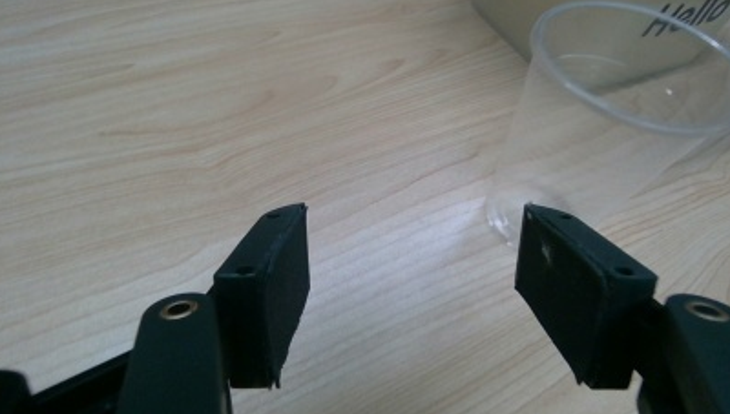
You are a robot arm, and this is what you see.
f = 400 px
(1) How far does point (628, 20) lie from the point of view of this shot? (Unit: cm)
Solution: approximately 15.4 cm
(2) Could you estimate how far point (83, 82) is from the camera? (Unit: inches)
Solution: approximately 9.7 in
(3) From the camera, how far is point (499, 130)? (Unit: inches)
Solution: approximately 9.5 in
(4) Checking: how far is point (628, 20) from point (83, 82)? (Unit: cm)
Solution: approximately 29.2 cm
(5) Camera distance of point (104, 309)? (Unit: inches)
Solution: approximately 6.6 in
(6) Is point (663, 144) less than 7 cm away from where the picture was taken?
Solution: nope
